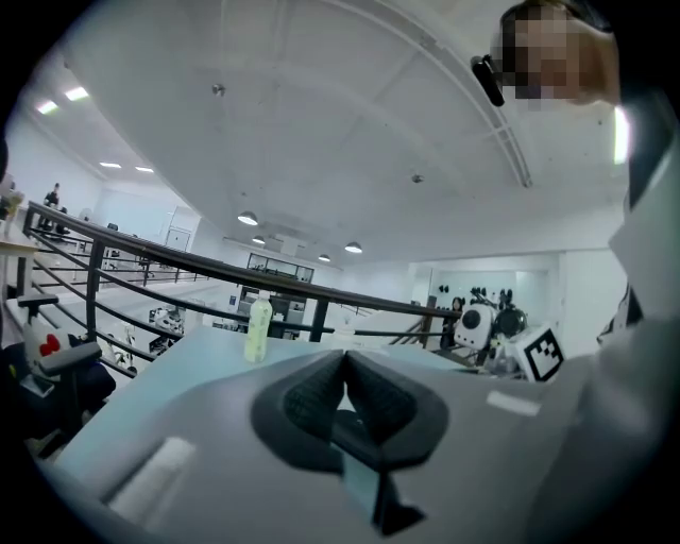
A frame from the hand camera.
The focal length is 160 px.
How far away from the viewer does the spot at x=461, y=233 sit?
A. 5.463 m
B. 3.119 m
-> B
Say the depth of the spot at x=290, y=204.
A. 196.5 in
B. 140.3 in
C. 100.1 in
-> A
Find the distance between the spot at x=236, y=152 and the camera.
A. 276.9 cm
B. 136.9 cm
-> A
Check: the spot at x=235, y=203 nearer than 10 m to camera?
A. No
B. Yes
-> B
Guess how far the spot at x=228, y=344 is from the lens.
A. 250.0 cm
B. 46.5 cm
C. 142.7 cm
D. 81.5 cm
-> B
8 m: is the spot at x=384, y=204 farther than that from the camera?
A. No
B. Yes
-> A
